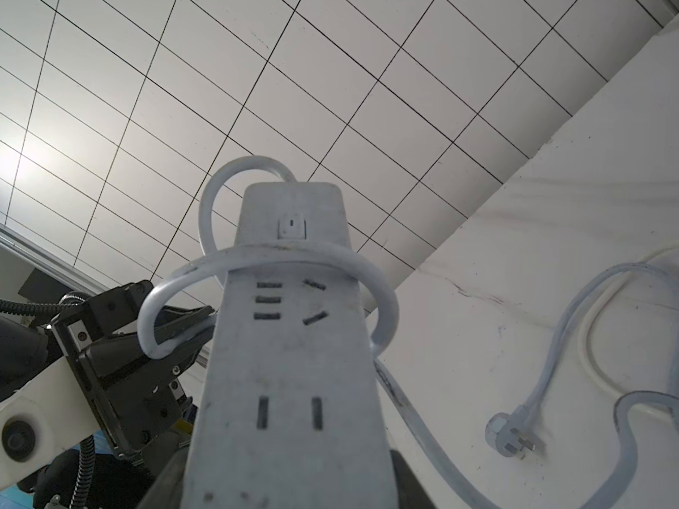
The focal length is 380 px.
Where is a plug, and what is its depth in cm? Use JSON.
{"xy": [511, 439], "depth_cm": 38.8}
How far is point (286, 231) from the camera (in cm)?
13.7
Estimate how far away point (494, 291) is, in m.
0.524
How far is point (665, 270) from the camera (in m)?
0.348
